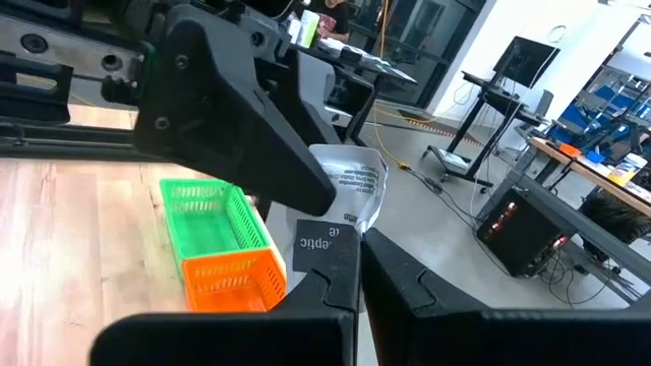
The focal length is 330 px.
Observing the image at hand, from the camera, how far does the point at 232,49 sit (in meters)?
0.118

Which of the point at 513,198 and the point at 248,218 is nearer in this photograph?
the point at 248,218

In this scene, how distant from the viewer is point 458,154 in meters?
3.716

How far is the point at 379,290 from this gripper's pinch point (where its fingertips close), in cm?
3.3

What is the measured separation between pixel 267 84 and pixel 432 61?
5.015 metres

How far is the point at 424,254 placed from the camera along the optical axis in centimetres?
220.7

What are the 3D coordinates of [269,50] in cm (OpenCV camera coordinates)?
(-3.1, -6.5, 16.1)

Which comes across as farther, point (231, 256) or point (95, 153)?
point (95, 153)

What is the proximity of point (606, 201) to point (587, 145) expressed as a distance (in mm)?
577

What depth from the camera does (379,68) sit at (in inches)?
103.15

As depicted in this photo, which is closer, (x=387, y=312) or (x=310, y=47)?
(x=387, y=312)

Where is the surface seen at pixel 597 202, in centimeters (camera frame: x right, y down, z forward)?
(203.0, 15.1, 249.3)

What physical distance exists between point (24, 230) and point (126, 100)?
0.394 m

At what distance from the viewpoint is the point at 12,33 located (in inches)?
3.82

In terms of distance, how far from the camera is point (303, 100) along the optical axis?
147mm

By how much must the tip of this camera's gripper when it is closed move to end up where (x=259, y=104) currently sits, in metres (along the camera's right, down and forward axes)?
(-0.035, -0.046, 0.004)

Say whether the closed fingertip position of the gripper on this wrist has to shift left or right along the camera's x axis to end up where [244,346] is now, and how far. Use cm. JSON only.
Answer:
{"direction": "left", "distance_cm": 2.0}

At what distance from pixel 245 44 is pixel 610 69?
5.820 metres

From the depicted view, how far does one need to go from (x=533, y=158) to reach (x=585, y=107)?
2.732m

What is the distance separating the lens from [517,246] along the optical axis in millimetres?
2425

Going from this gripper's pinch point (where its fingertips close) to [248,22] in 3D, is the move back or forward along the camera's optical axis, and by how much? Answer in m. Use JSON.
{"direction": "forward", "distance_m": 0.040}

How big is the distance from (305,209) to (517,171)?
3067 mm

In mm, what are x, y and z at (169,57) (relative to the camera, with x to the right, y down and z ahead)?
(-54, -42, 109)

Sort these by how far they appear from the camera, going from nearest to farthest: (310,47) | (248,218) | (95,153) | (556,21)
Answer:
(248,218) → (95,153) → (310,47) → (556,21)

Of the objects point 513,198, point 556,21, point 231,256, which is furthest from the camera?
point 556,21

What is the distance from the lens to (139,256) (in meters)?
0.412

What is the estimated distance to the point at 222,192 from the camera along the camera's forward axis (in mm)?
519
